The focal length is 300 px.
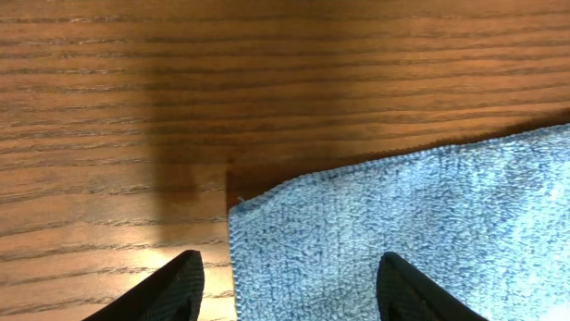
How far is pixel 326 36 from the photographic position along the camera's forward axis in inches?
4.64

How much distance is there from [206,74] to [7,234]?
9.1 centimetres

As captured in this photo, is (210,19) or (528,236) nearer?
(210,19)

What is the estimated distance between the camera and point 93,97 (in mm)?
105

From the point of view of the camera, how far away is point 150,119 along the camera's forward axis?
11.0cm

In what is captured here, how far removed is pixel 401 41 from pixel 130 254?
13.9 cm

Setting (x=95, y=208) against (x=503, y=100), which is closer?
(x=95, y=208)

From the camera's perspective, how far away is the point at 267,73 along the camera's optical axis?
116 millimetres

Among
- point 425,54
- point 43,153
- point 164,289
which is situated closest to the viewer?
point 164,289

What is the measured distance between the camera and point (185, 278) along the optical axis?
82mm

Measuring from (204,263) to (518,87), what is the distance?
0.162m

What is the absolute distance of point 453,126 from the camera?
135 mm

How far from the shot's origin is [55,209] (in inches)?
4.27

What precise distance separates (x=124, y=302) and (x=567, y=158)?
17.8cm

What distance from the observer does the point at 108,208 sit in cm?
11.2

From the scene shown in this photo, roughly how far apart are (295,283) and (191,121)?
0.260 ft

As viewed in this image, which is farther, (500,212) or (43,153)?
(500,212)

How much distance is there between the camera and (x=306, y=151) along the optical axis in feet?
0.405

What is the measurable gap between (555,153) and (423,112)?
6.3cm

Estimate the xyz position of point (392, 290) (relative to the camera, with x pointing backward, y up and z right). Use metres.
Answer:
(-0.081, -0.036, 0.029)

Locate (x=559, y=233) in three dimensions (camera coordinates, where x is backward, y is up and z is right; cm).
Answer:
(-13.6, -3.4, 12.6)

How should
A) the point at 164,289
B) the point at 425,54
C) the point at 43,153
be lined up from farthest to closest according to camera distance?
1. the point at 425,54
2. the point at 43,153
3. the point at 164,289

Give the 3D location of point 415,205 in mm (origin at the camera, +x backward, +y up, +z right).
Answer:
(-134, -20, 59)
